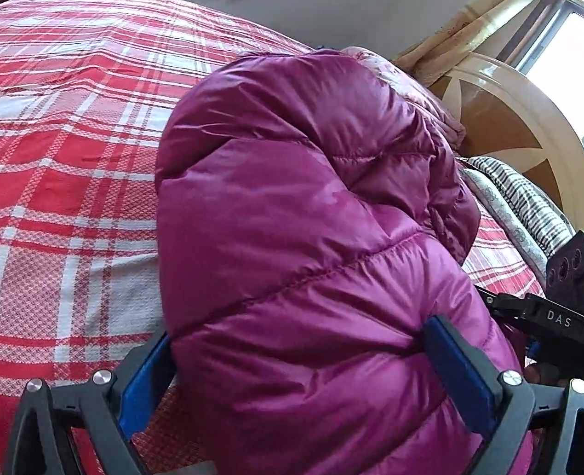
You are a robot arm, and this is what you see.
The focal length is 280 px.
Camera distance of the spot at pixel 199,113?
About 0.108 m.
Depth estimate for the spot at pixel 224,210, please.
About 0.093 m.
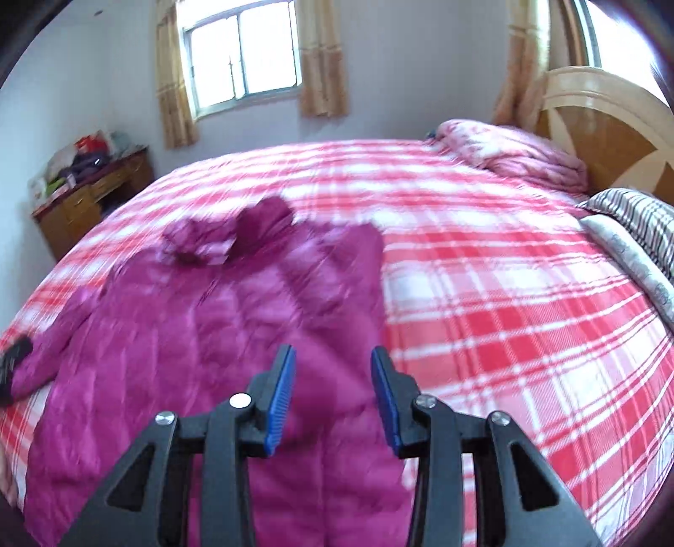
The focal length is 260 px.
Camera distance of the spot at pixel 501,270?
About 0.285 m.
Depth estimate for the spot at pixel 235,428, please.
About 0.064 m.
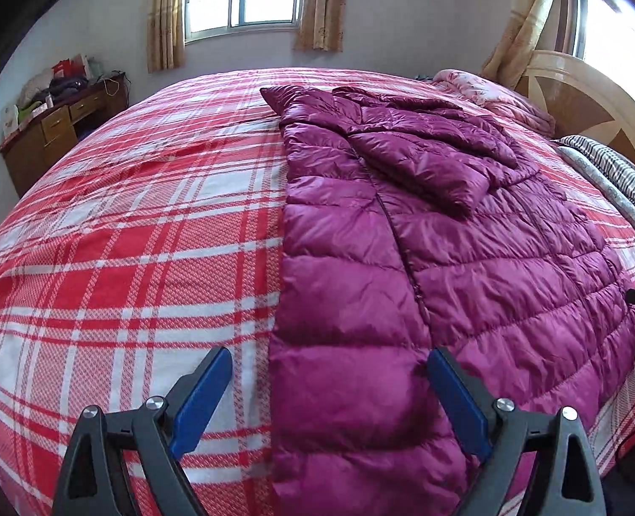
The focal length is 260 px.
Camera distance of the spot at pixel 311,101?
About 0.280 m.
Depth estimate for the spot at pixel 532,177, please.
About 0.252 m.
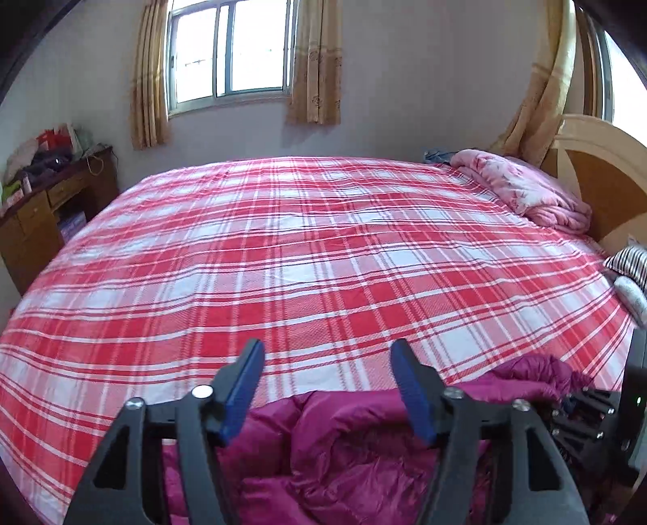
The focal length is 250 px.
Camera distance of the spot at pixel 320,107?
About 1.391 m.
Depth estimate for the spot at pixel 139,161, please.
About 1.444 m.
